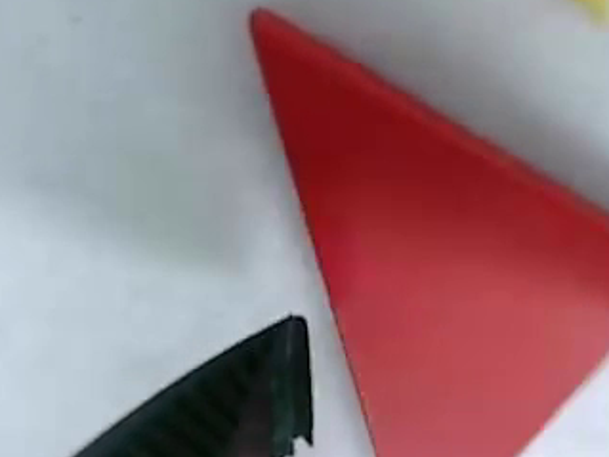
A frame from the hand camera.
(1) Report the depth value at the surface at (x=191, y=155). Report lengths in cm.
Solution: 12.6
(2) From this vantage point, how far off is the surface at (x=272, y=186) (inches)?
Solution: 5.0
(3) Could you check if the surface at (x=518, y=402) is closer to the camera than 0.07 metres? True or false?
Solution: False.
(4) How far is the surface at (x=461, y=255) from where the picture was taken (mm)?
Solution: 121
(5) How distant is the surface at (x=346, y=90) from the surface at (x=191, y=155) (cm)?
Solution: 2.6
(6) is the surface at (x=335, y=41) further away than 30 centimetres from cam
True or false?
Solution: False.
